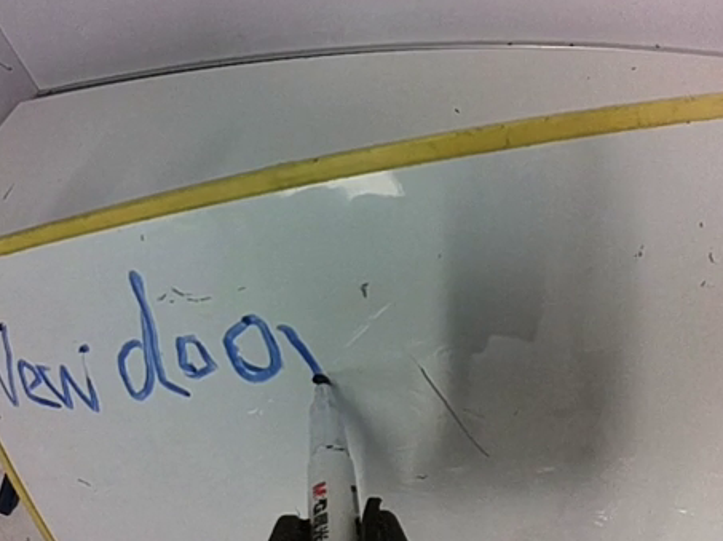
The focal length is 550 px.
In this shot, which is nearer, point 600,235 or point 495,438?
point 600,235

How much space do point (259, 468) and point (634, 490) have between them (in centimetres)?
11.4

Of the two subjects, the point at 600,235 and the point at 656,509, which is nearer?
the point at 600,235

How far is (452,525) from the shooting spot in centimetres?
15.5

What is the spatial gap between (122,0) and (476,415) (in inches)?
26.33

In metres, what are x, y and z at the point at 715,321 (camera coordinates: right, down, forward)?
(0.093, 0.013, 0.124)

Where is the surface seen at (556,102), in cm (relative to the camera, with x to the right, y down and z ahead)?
(16.0, -13.6, 41.9)

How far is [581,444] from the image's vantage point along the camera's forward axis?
14.0 centimetres

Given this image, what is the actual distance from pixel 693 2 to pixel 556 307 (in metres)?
0.487

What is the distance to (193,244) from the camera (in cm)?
13.5

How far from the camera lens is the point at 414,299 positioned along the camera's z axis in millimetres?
132

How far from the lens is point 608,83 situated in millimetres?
424

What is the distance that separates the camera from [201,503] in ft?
0.546

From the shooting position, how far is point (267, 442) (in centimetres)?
15.3

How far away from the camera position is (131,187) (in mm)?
484

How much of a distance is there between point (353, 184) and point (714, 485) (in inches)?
5.62

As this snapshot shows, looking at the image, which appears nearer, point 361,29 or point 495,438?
point 495,438

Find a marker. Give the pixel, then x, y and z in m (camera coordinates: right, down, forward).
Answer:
(331, 458), at (-0.006, 0.040, 0.112)
